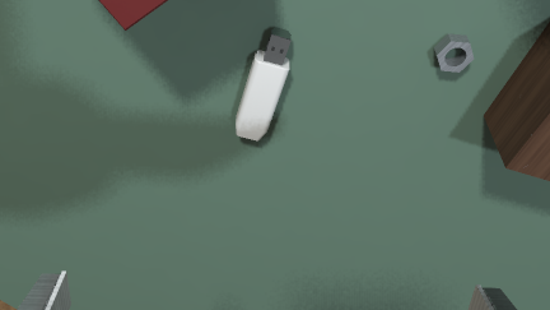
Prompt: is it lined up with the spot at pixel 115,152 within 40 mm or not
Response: No

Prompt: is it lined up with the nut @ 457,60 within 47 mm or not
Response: No

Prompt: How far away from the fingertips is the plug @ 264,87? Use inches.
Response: 4.9

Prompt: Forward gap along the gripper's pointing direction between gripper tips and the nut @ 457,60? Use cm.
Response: 12.4

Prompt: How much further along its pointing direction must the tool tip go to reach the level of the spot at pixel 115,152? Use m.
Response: 0.149

